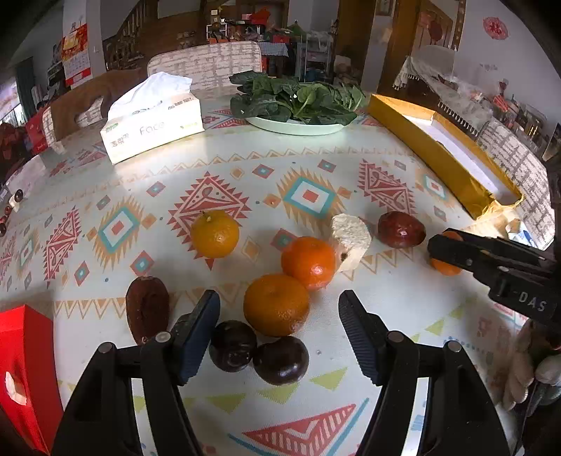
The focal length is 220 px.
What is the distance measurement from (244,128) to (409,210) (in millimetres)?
238

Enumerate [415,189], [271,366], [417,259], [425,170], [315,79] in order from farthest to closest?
[315,79] → [425,170] → [415,189] → [417,259] → [271,366]

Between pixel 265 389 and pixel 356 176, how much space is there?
0.217 m

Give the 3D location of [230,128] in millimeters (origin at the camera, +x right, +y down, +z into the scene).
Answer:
(-70, -154, 276)

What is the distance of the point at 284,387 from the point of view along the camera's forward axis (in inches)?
4.02

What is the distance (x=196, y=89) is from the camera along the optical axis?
58.6 centimetres

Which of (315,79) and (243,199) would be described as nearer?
(243,199)

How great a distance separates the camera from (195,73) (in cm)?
54.5

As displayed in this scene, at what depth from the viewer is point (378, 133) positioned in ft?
1.010

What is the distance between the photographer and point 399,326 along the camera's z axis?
0.411 ft

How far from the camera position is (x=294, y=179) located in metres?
0.210

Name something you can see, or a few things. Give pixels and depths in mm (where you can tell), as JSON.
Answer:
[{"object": "red box", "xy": [21, 379]}, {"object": "red date", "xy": [401, 230], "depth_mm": 145}, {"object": "brown date", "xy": [147, 309], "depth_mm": 101}, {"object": "white chunk", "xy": [351, 242], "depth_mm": 136}, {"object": "yellow citrus", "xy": [215, 233], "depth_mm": 132}]

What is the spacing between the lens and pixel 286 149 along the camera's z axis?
9.63 inches

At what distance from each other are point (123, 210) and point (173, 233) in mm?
75

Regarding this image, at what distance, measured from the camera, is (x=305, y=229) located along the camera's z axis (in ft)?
0.564

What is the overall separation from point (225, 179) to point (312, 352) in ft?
0.562

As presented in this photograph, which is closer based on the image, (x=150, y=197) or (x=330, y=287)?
(x=330, y=287)

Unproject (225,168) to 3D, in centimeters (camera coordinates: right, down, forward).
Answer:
(-5.7, -7.1, 21.5)
